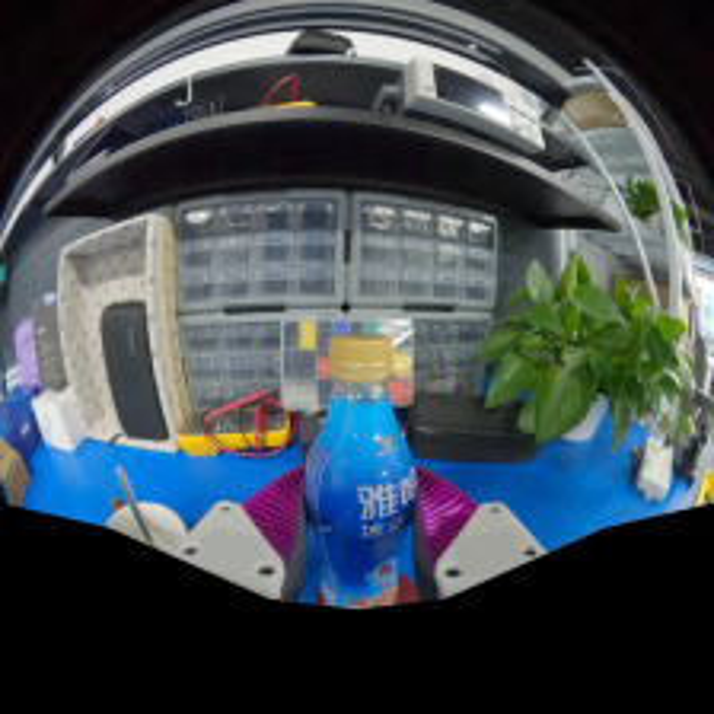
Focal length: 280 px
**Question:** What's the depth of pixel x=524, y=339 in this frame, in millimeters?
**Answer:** 355

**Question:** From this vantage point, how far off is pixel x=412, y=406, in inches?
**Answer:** 15.7

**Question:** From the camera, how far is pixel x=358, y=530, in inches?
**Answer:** 3.9

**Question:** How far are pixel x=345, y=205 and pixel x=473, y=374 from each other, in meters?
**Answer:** 0.390

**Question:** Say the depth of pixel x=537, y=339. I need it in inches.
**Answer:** 13.8

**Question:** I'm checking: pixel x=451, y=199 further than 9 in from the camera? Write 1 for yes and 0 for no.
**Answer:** 1

